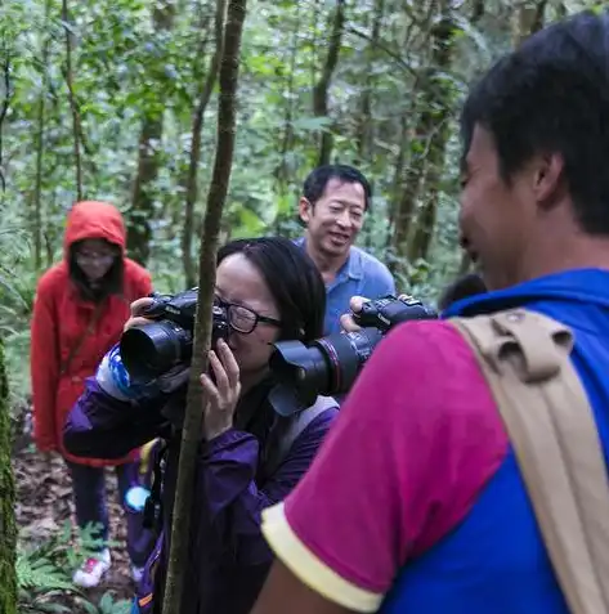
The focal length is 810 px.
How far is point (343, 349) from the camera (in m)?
1.658
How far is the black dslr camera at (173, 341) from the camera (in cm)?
174.9
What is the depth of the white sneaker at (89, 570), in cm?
380.9
